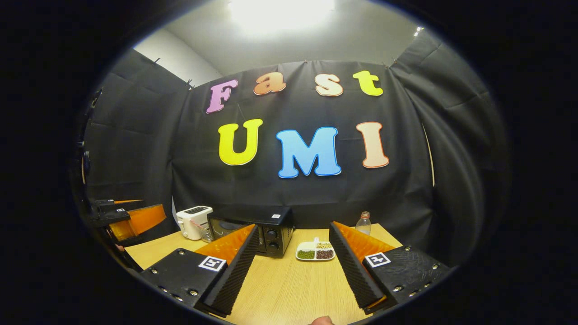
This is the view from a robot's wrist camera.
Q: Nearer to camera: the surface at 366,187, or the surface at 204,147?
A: the surface at 366,187
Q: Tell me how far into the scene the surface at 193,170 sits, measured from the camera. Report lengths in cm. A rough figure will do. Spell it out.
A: eighty-six centimetres
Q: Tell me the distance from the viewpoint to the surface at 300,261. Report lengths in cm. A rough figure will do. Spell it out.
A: forty-four centimetres
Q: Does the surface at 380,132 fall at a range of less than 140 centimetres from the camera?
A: yes
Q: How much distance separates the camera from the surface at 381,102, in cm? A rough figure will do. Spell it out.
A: seventy-three centimetres
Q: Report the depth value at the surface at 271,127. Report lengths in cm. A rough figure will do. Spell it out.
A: eighty-one centimetres
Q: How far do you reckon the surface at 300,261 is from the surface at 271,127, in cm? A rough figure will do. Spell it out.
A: seventy-eight centimetres
